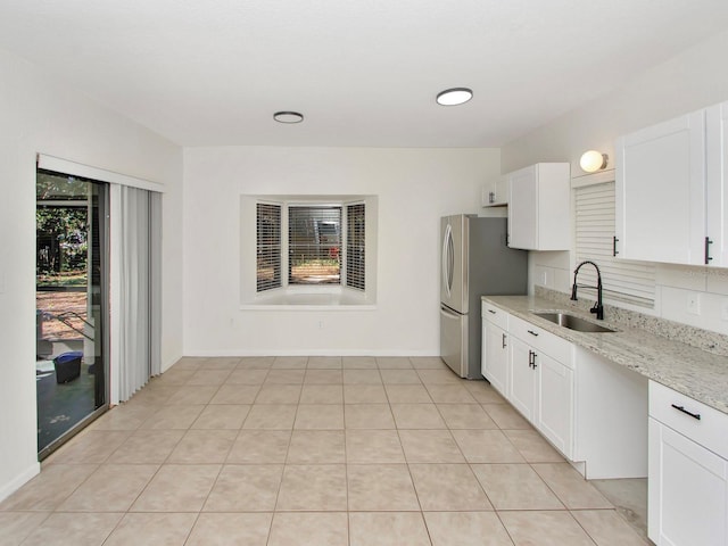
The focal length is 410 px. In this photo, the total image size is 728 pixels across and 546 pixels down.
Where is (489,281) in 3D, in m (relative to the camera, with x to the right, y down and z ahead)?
(1.29, 0.09, 4.22)

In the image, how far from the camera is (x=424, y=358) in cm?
507

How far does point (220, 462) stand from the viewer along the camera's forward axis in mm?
2727

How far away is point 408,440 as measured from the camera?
3021 mm

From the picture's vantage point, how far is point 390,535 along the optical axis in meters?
2.04

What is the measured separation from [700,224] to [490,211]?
125 inches

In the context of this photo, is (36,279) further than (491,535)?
Yes

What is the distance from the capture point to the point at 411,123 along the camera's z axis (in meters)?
3.91

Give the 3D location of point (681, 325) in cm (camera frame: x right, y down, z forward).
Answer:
(186, 31, 241)

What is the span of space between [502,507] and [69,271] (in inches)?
131

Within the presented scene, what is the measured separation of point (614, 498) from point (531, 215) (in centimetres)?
222

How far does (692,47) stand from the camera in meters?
2.33

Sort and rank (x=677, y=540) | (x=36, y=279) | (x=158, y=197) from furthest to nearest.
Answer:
1. (x=158, y=197)
2. (x=36, y=279)
3. (x=677, y=540)

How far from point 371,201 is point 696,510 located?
426 centimetres

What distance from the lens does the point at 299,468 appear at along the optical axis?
2.66 meters

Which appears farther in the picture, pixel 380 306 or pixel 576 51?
pixel 380 306

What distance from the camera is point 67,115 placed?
288cm

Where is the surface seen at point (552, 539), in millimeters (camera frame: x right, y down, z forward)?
(922, 1306, 2021)

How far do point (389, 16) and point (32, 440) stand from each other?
10.5 ft

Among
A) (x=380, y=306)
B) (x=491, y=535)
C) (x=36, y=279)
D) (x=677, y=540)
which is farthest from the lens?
(x=380, y=306)

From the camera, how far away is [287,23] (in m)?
2.08

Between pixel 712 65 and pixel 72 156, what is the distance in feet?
13.2
